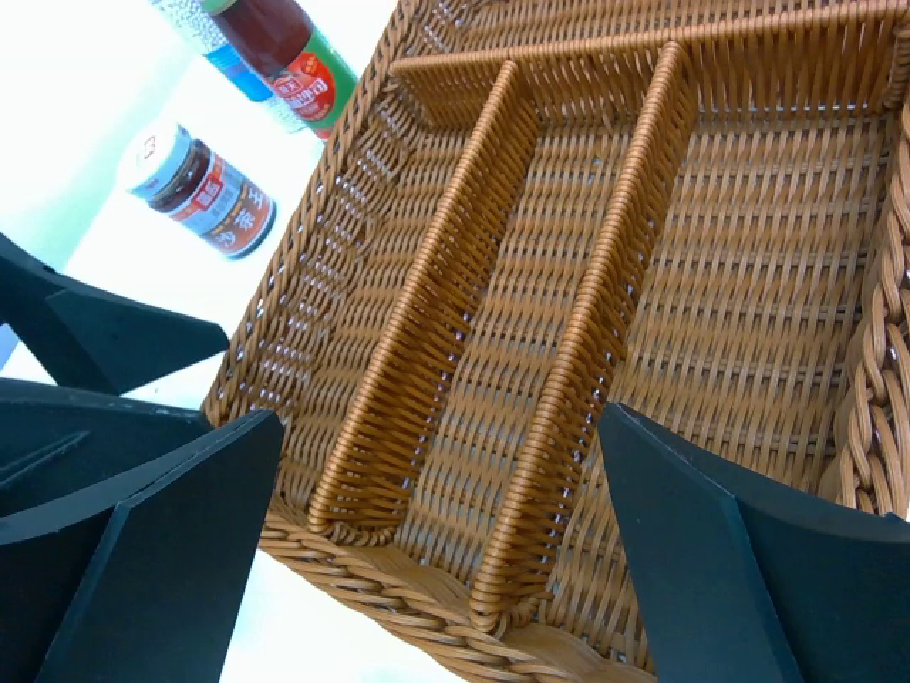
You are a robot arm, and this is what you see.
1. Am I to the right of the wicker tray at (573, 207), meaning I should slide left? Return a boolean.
False
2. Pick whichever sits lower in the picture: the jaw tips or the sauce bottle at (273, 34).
The jaw tips.
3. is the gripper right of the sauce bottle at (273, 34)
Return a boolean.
True
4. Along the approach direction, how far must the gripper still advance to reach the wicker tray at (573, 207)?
~0.168 m.
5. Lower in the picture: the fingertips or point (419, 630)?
Point (419, 630).
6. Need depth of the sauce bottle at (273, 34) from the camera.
~0.342 m.
